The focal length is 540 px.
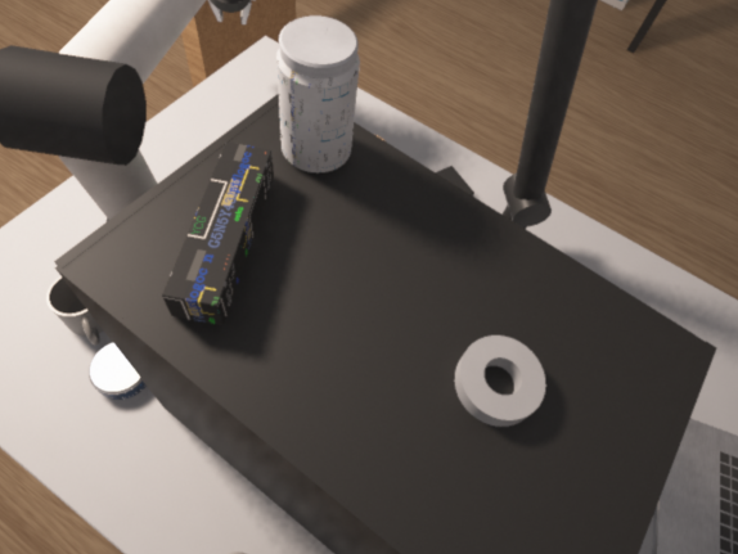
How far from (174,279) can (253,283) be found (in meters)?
0.072

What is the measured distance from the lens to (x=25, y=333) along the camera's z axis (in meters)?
0.878

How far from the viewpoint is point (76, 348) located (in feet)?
2.866

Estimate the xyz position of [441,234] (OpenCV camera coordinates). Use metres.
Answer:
(0.072, -0.042, 0.530)

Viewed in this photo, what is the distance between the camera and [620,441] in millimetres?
446

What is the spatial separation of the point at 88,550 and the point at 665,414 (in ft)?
4.842

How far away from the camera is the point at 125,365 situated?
832mm

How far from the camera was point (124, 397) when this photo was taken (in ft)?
2.734

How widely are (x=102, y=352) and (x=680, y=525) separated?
0.910 m

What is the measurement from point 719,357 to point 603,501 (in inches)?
28.34

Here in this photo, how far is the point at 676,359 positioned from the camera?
1.600ft

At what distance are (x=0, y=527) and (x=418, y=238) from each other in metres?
1.493

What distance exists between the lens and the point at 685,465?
86.2 cm

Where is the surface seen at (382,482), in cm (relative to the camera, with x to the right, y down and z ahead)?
(1.1, 15.4, 41.3)

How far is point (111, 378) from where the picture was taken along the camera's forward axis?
821 mm

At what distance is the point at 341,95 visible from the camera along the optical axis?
46.6 cm

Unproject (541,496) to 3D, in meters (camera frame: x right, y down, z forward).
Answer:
(0.133, 0.168, 0.419)
